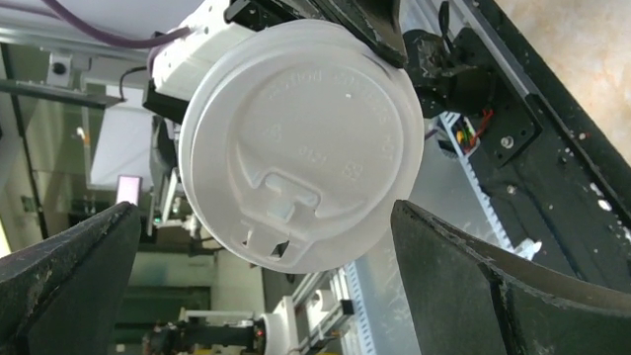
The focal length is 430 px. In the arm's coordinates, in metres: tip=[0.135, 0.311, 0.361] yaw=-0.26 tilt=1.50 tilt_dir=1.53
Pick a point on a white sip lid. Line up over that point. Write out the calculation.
White sip lid: at (303, 127)
Going straight down, the gripper lands at: (265, 208)
Gap right in the image ~ 0.022 m
Gap up in the image ~ 0.020 m
Image right, in the arm's axes = (cos(yaw), sin(yaw)) = (cos(-0.26), sin(-0.26)) = (0.966, -0.257)
Image up, in the arm's axes = (-sin(yaw), cos(yaw)) = (0.257, 0.966)
Move = gap right * image right + gap up * image up = 0.022 * (0.966, -0.257) + 0.020 * (0.257, 0.966) = (0.026, 0.014) m
New position = tip + move = (0.135, 0.311) + (0.026, 0.014) = (0.161, 0.325) m
Length of the move = sqrt(0.026**2 + 0.014**2) = 0.030 m
Lined up before moving (within 0.02 m)? 0.030 >= 0.02, so no
